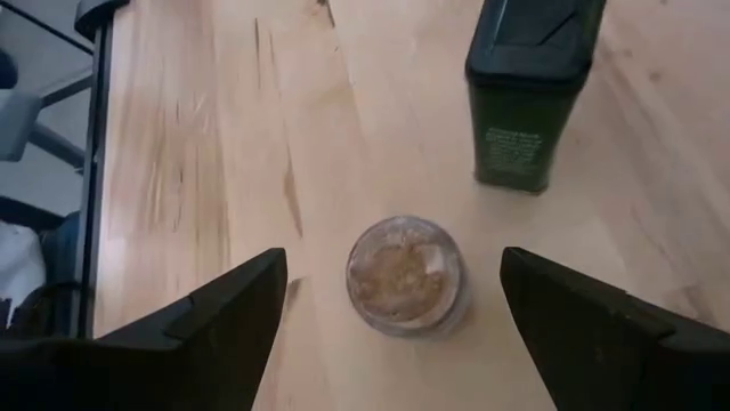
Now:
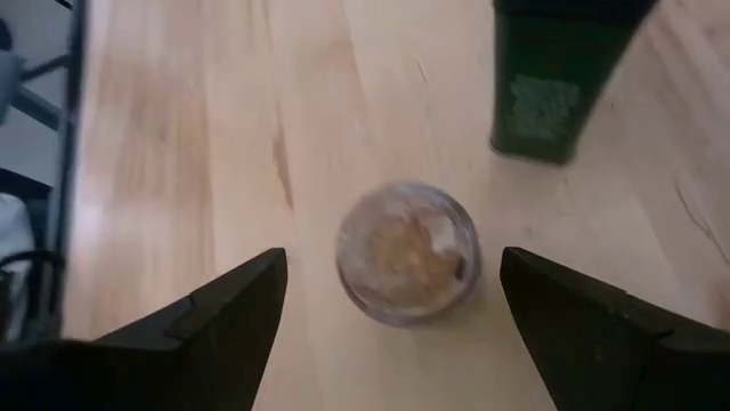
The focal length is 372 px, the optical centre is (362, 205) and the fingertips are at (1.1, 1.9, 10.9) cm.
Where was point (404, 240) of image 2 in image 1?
[402, 264]
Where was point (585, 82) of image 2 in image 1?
[545, 133]
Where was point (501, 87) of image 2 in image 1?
[478, 136]
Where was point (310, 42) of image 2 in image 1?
[314, 88]
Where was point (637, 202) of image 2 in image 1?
[600, 224]
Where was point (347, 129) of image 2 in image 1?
[350, 165]
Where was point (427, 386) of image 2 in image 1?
[427, 391]
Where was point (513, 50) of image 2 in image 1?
[484, 111]
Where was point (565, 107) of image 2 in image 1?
[531, 151]
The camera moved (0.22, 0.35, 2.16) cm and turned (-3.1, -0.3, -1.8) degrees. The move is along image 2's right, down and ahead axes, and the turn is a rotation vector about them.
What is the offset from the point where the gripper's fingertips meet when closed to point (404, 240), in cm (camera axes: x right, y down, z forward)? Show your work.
In image 1: (402, 264)
Lens distortion: small
With the camera's turn undone = (402, 264) rotated by (3.1, 0.3, 1.8) degrees = (402, 245)
Disparity in y = 245 - 240 = 5 px, too small to triangulate
Depth: about 10.5 cm
Right of the camera = (x - centre x) * depth / focal length = (404 - 362) * 10.5 / 372 = 1.2 cm
Down from the camera = (y - centre y) * depth / focal length = (240 - 205) * 10.5 / 372 = 1.0 cm
From the fingertips = (right, down, depth) - fingertips = (1.2, 1.0, 10.5) - (1.1, 1.9, 10.9) = (0.1, -0.9, -0.4) cm
If I closed now, would that point be between the fingertips? yes
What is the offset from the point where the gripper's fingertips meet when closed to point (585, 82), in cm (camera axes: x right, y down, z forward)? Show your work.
In image 1: (545, 133)
Lens distortion: small
With the camera's turn undone = (545, 133) rotated by (3.1, 0.3, 1.8) degrees = (552, 118)
Disparity in y = 118 - 82 = 36 px
Pixels from centre = 118 - 205 = -87 px
Depth = (focal length * move down - pixels from centre * move ahead) / disparity = (372 * 0.35 - (-87) * 2.16) / 36 = (130.2 - (-187.92)) / 36 = 318.12 / 36 = 8.8 cm
Right of the camera = (x - centre x) * depth / focal length = (585 - 362) * 8.8 / 372 = 5.3 cm
Down from the camera = (y - centre y) * depth / focal length = (82 - 205) * 8.8 / 372 = -2.9 cm
From the fingertips = (right, down, depth) - fingertips = (5.3, -2.9, 8.8) - (1.1, 1.9, 10.9) = (4.2, -4.8, -2.1) cm
If I closed now, would that point be between the fingertips? no
